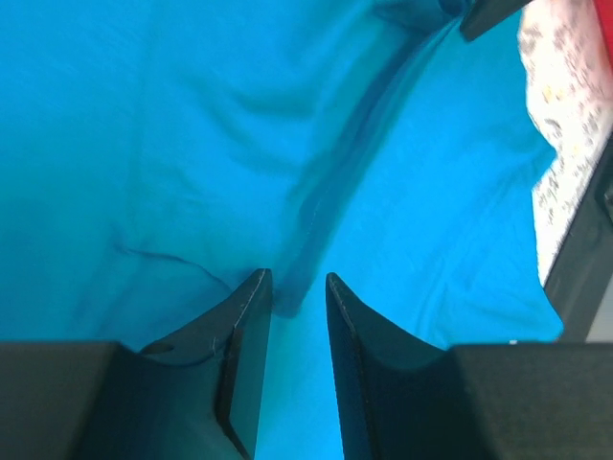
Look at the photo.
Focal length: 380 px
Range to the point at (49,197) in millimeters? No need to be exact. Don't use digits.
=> one hundred fifteen millimetres
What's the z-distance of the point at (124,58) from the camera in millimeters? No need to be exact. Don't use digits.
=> one hundred nineteen millimetres
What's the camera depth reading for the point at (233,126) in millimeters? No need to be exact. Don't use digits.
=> one hundred forty-four millimetres
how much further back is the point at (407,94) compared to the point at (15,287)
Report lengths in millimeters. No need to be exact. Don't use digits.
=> seventy-four millimetres
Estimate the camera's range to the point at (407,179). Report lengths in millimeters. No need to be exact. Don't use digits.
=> two hundred three millimetres
